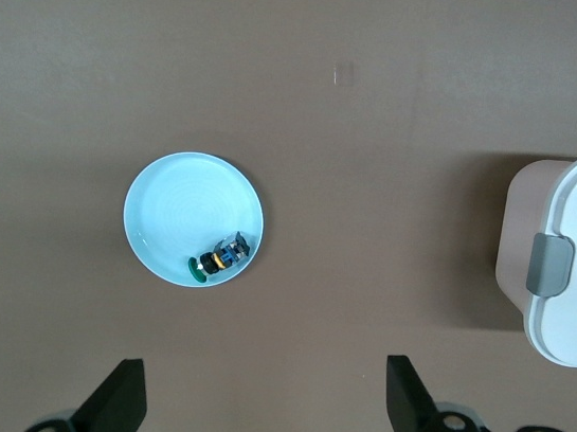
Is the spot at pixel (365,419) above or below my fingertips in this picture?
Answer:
The spot at pixel (365,419) appears below the fingertips in the picture.
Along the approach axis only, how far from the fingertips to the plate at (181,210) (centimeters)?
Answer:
Around 40.2 cm to go.
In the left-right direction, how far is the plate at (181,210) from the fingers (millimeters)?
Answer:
145 mm left, approximately.
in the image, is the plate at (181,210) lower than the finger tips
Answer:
No.
